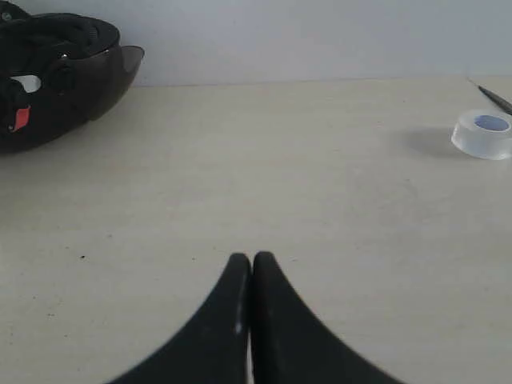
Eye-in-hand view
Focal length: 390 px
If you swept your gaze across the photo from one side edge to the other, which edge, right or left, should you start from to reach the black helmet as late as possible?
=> right
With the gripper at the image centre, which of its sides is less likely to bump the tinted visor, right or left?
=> right
